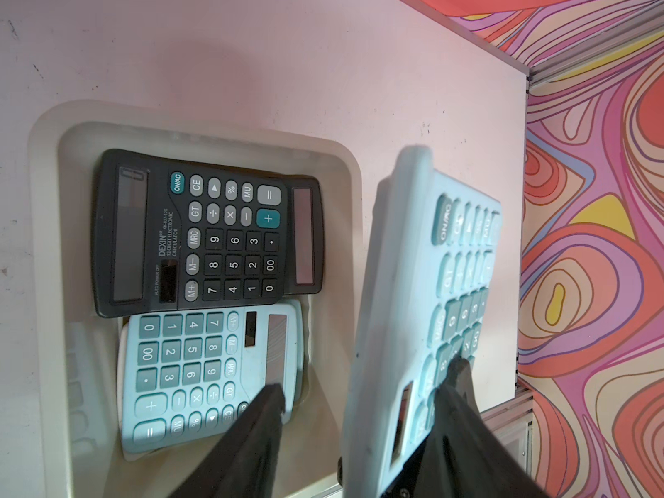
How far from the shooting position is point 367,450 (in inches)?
3.34

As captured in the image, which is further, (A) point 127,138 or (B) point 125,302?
(B) point 125,302

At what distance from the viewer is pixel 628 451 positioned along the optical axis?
1.601 feet

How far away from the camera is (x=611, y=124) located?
0.51 metres

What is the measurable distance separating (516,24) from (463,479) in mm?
733

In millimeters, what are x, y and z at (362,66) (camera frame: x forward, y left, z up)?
(415, -47, 258)

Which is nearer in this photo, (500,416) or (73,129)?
(73,129)

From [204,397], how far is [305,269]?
14.9 cm

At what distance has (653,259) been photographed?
0.46 metres

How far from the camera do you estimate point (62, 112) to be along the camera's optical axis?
0.17m

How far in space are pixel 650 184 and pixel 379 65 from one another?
1.771 feet

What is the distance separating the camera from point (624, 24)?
1.588ft

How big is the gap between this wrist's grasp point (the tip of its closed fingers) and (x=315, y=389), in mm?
270

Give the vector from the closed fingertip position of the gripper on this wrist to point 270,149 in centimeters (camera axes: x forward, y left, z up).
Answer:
(13.9, 5.8, 12.6)

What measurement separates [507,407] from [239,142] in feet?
2.42

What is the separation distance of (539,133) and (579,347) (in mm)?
476

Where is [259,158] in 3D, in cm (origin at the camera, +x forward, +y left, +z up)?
(26.1, 6.5, 7.7)

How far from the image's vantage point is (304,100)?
37.9 cm

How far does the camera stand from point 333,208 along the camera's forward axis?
291mm

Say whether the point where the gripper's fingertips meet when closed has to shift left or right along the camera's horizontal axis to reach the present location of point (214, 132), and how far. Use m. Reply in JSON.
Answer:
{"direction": "left", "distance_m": 0.091}

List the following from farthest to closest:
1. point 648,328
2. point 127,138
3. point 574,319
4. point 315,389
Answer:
point 574,319, point 648,328, point 315,389, point 127,138

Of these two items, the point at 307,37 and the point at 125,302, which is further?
the point at 307,37

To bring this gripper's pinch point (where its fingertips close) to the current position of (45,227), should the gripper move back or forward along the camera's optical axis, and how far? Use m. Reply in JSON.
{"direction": "forward", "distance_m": 0.076}

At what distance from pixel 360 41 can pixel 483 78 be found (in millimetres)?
294

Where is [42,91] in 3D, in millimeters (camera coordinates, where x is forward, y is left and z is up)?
(277, 261, 134)

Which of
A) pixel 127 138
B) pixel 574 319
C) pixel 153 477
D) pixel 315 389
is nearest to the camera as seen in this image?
pixel 127 138

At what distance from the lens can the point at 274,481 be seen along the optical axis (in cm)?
8.2
